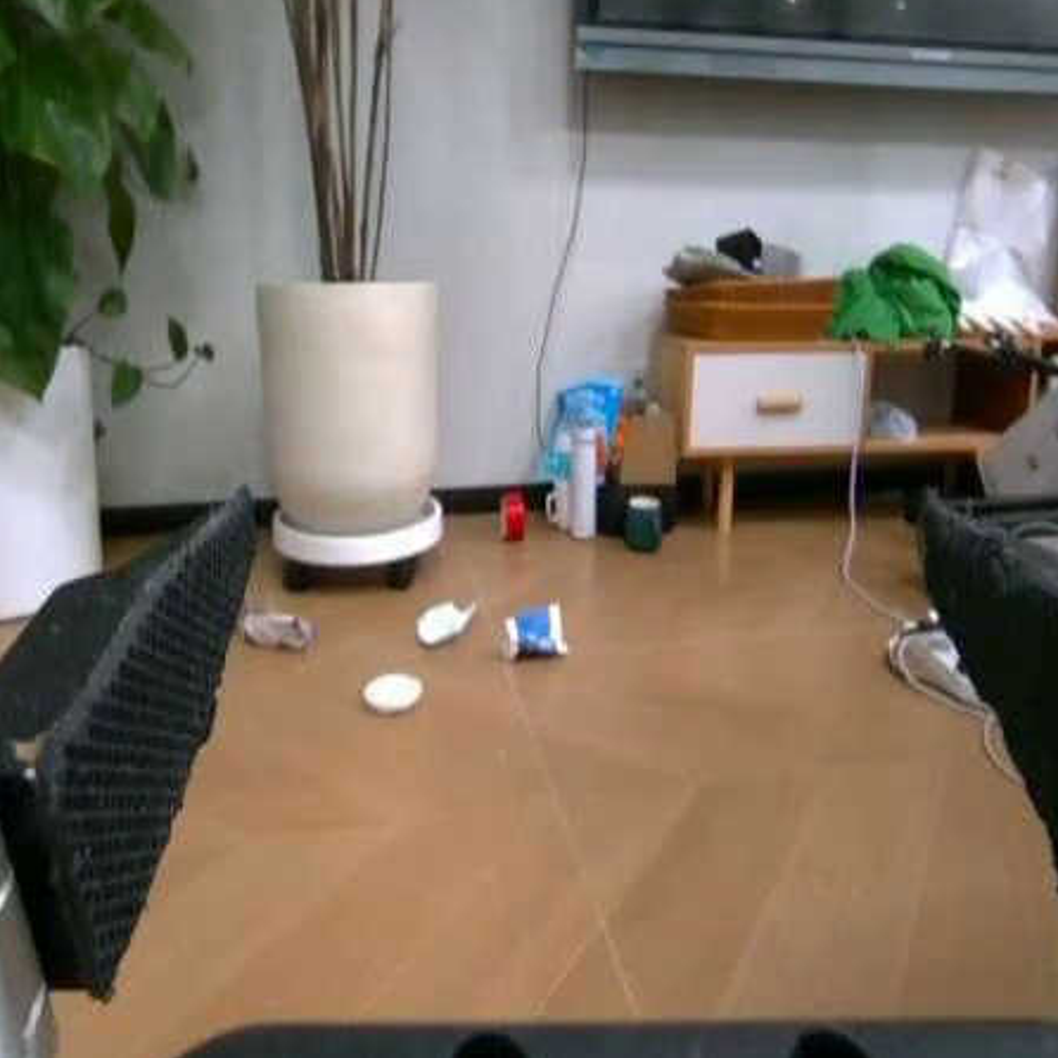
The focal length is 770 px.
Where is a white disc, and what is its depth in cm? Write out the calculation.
Pixel: (392, 693)
Edges: (361, 693), (423, 693)
Size in the image = 423 − 361 = 62 px
True size ≈ 9.9 cm
Distance from the camera = focal length × true size ÷ size in the image = 770 × 9.9 ÷ 62 = 123.0 cm
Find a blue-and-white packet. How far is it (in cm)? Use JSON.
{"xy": [534, 632], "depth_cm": 136.5}
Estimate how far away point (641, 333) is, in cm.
217.8
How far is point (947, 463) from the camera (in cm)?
228.2
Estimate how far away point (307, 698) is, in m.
1.248
